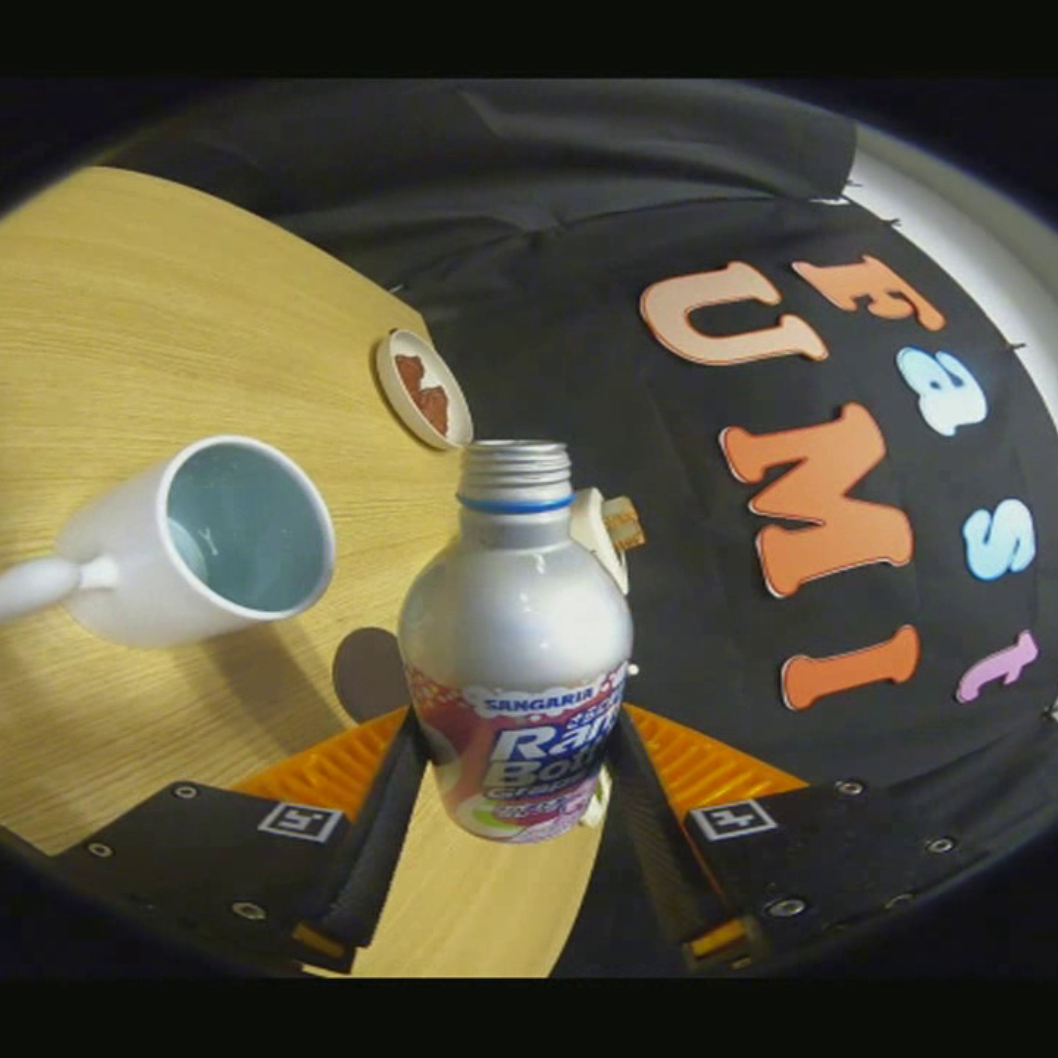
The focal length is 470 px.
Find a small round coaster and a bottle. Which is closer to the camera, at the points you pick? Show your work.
Small round coaster: at (425, 388), depth ≈ 63.1 cm
Bottle: at (515, 647), depth ≈ 10.4 cm
Comparison: 10.4 < 63.1
Answer: bottle
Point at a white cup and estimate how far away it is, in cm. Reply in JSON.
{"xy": [199, 541], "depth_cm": 19.7}
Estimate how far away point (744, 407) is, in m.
0.727
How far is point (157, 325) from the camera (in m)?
0.215
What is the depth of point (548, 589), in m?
0.108
